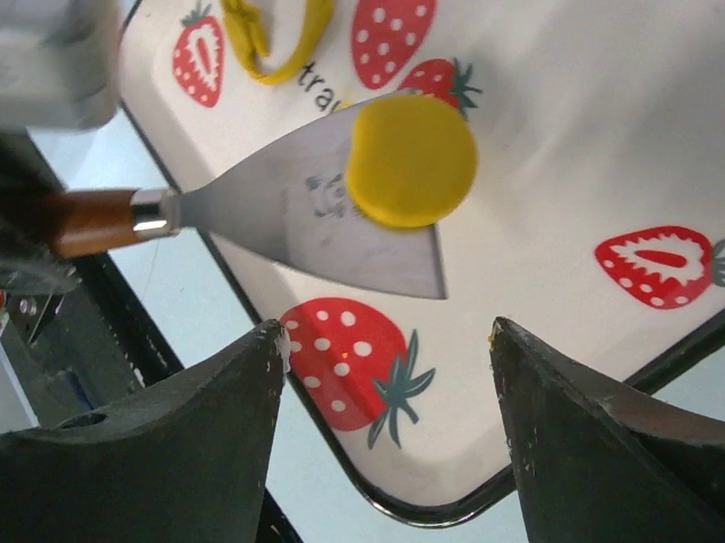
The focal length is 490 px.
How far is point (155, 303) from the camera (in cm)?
32.3
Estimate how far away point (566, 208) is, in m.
0.19
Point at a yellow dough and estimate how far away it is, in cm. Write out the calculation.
Pixel: (414, 158)
Endpoints: (401, 227), (424, 96)
Span in pixels = sqrt((424 - 401)^2 + (227 - 96)^2) = 133 px
Physical span: about 5.1 cm
Depth = focal length * physical span / span in pixels = 490 * 5.1 / 133 = 18.8 cm
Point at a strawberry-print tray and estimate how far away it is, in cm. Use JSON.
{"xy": [663, 206], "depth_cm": 17.6}
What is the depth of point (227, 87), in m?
0.29
